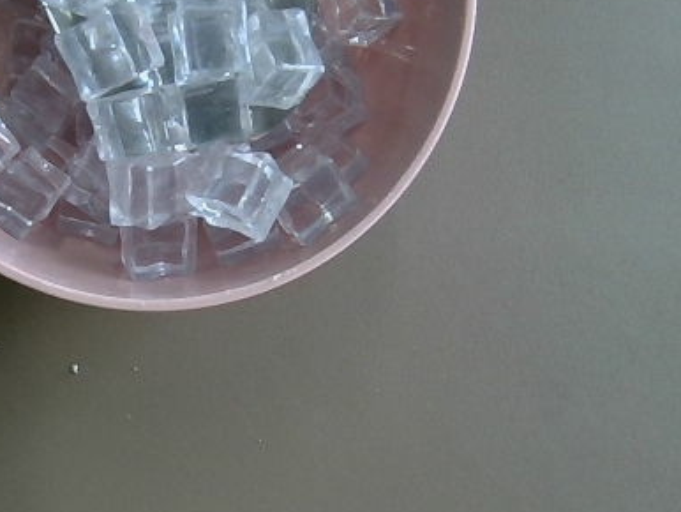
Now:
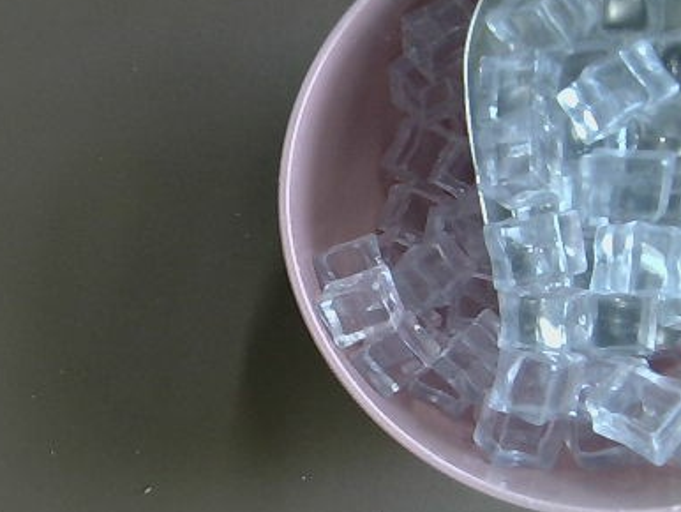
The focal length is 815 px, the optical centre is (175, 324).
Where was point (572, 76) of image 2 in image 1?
out of view
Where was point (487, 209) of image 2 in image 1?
[55, 18]
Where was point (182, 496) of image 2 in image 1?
out of view
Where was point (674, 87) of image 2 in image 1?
out of view
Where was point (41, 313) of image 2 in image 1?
out of view
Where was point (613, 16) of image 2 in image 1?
out of view
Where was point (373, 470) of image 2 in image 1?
[62, 319]
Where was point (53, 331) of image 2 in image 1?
out of view
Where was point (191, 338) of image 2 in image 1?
out of view
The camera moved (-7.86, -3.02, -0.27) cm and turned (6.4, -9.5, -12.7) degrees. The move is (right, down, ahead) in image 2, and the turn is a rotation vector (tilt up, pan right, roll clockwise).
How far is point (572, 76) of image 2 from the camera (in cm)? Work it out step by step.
Same point in image 1: out of view, so can't triangulate
Depth by eye: about 26.4 cm
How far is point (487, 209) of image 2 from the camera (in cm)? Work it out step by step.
Same point in image 1: (55, 18)
Lens distortion: small
Without the rotation = (55, 18) rotated by (-6.4, 9.5, 12.7) degrees = (249, 115)
Disparity in x = 249 - 487 = -238 px
Pixels from centre = 249 - 175 = 74 px
Depth = (focal length * move right - pixels from centre * move ahead) / disparity = (815 * (-7.86) - 74 * (-0.27)) / (-238) = (-6405.9 - (-19.98)) / (-238) = -6385.92 / (-238) = 26.8 cm
